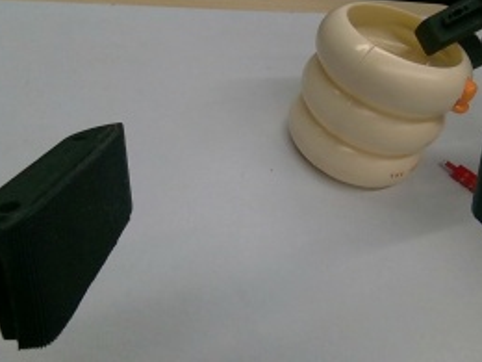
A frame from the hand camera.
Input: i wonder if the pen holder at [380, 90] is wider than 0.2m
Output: no
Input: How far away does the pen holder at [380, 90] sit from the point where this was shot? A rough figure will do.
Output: ~0.23m
